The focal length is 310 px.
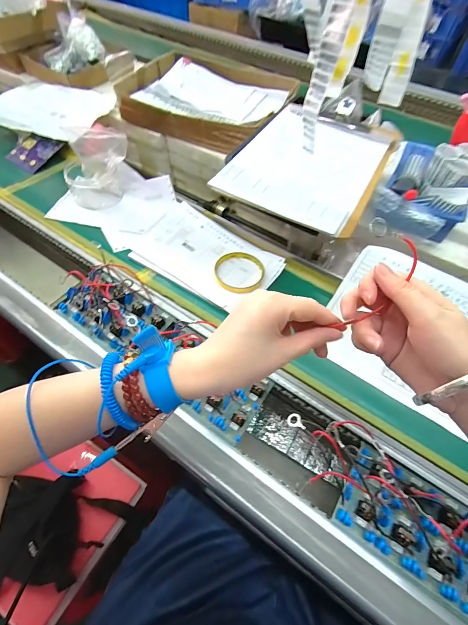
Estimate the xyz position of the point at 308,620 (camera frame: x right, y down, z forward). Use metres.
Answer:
(0.097, 0.400, 0.408)

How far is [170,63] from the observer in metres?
0.778

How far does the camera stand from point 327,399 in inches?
16.48

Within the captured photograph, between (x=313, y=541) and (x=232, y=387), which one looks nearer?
(x=232, y=387)

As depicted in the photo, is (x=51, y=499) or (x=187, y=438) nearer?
(x=187, y=438)

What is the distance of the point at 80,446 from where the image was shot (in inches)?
24.31

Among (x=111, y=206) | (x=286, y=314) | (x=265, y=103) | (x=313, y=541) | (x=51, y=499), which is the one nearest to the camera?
(x=286, y=314)

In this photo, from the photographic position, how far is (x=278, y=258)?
542mm

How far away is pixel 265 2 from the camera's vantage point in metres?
1.069

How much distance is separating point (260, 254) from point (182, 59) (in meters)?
0.581

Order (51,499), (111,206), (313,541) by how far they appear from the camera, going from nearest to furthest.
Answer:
(313,541) < (51,499) < (111,206)

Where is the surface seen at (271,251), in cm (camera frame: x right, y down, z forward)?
(6.5, -10.7, 54.9)

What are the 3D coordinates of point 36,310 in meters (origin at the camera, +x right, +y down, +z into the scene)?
(-0.298, -0.003, 0.471)

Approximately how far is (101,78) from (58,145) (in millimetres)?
290

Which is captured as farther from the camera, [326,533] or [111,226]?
[111,226]

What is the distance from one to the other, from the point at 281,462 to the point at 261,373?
305mm

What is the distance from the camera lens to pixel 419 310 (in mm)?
213

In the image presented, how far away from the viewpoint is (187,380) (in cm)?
22.5

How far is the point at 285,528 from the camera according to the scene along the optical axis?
1.103 feet

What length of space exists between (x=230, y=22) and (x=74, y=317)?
1.753 meters

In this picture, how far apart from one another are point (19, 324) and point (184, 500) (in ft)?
1.188

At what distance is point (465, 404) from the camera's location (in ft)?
0.693

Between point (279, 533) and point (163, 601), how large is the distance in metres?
0.178
